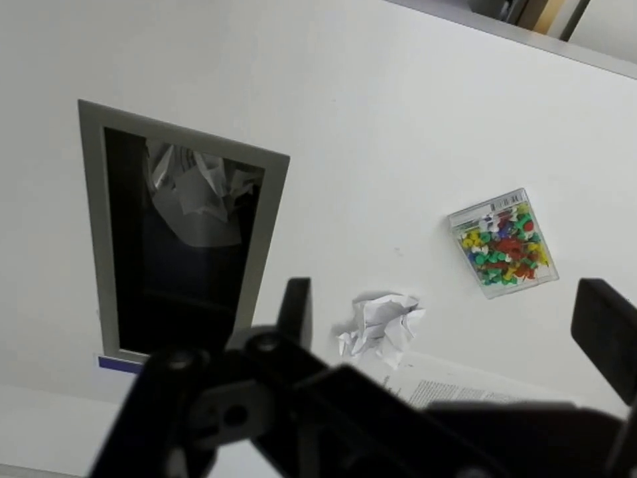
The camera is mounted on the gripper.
Check the photo: how much farther is the spot at (70, 399) than the spot at (86, 285)?
0.163 m

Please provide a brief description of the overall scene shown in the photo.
The photo shows a white surface with a grey-framed rectangular opening that has a dark interior containing pieces of paper. A crumpled piece of white paper and a clear box of colourful push pins lie on the surface, and a printed sheet is partly visible. Dark parts of a gripper occupy the lower portion of the view.

Is it the spot at (202, 24) or the crumpled paper seen at (383, 327) that's farther from the camera?
the crumpled paper seen at (383, 327)

what's the real distance the spot at (202, 24) to the crumpled paper seen at (383, 327)
0.334 m

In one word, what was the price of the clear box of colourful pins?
Indeterminable.

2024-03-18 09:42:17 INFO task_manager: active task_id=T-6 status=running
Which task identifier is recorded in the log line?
The recorded task identifier is T-6.

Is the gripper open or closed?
It is open.

